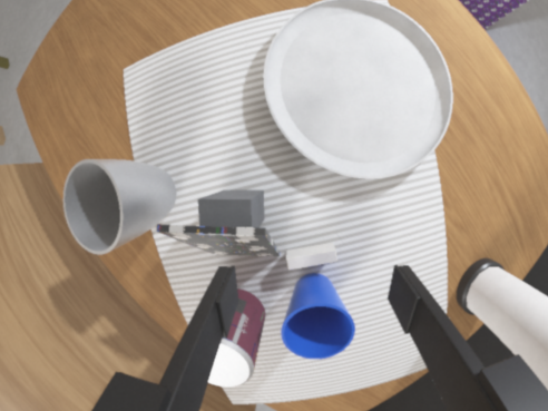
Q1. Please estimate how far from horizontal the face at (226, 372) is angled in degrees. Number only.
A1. 0

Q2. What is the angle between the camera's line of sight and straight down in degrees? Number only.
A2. 11

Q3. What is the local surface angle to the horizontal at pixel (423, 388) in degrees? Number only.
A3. 90

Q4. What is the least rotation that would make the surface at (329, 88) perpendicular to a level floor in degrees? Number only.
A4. 90

